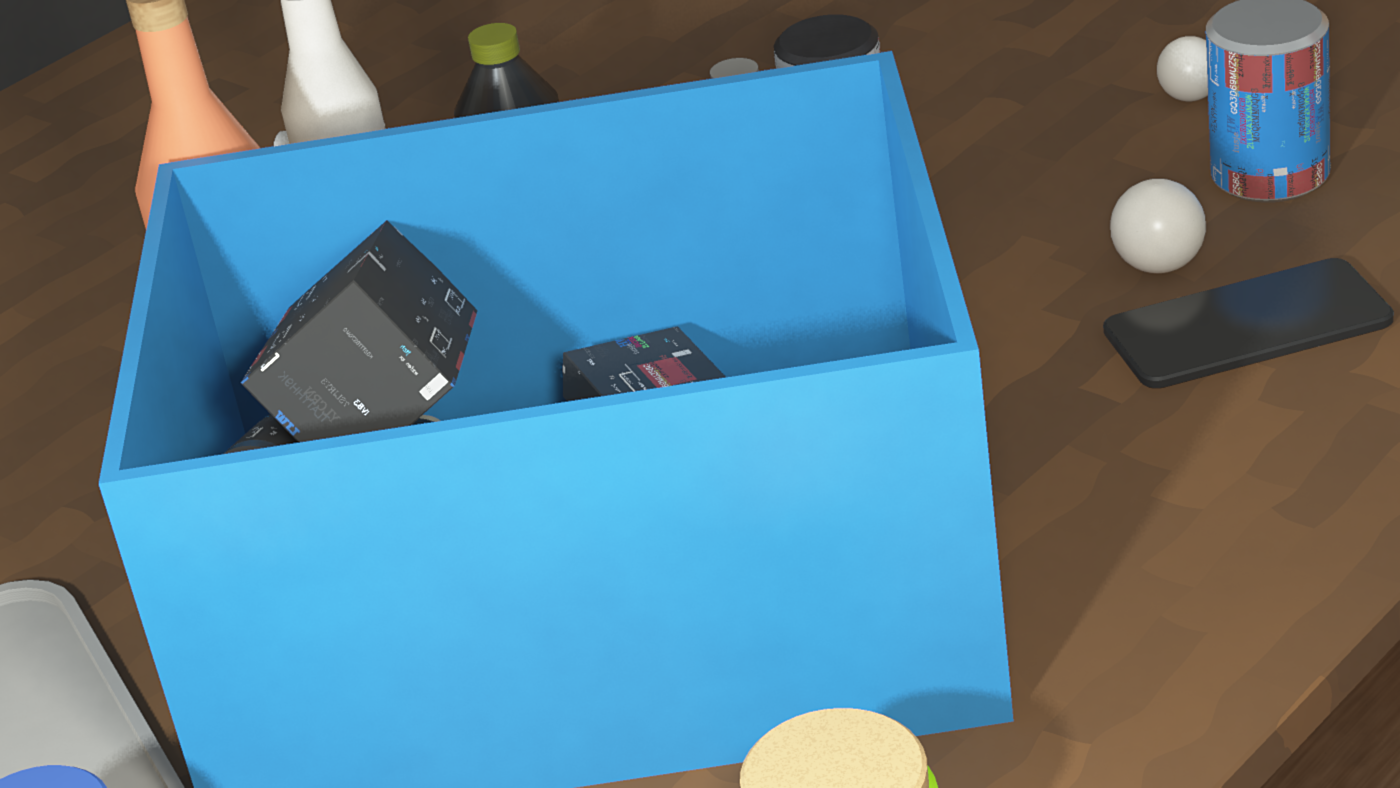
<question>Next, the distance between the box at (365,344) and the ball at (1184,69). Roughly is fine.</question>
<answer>approx. 0.7 m</answer>
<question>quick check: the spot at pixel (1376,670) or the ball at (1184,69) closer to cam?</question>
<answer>the ball at (1184,69)</answer>
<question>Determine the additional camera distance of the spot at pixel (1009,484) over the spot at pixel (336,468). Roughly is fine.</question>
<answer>approx. 0.3 m</answer>
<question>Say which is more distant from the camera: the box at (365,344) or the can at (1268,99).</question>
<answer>the can</answer>
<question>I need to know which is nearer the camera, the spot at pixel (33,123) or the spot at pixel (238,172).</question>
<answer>the spot at pixel (238,172)</answer>
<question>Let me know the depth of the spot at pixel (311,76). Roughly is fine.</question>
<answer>approx. 1.7 m</answer>
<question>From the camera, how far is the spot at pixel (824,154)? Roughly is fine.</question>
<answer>approx. 1.5 m</answer>
